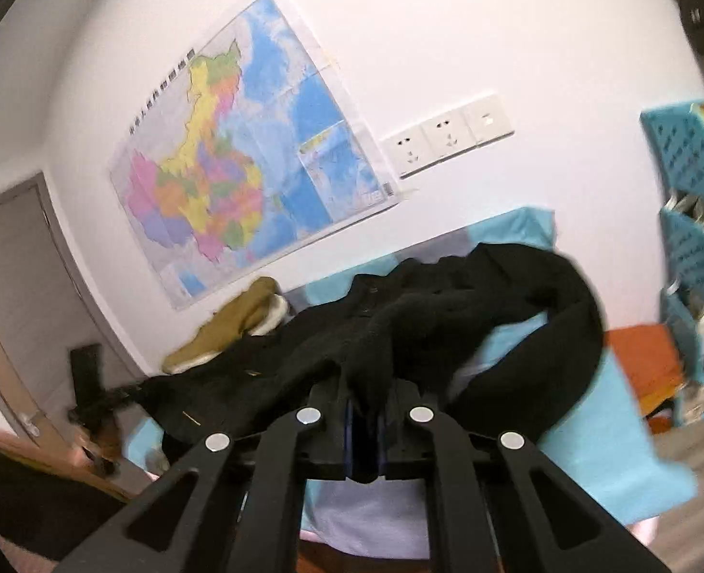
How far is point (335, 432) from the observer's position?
73mm

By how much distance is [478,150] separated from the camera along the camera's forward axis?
457 mm

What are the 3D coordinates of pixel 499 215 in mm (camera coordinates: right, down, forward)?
(274, -132, 495)

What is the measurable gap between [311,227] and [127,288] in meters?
1.105

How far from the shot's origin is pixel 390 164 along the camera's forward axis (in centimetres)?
52.8

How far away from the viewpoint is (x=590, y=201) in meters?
0.414

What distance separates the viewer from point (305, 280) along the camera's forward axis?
28.93 inches

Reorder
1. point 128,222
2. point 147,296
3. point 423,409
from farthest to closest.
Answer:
point 147,296
point 128,222
point 423,409

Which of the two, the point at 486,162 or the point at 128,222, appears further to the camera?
the point at 128,222

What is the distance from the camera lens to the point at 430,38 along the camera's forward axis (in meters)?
0.372

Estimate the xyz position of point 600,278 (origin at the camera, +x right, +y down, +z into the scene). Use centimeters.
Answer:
(53.0, -1.6, 47.0)

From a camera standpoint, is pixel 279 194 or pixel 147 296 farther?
pixel 147 296

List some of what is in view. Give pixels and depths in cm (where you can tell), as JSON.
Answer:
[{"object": "coloured wall map", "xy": [244, 165], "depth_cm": 62.7}, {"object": "orange cushion", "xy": [643, 358]}]

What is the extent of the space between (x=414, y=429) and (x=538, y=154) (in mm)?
544

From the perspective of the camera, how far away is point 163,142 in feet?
2.196

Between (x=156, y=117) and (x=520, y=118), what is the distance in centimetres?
93.2

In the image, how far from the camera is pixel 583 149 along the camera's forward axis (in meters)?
0.375

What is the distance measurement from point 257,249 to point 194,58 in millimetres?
565
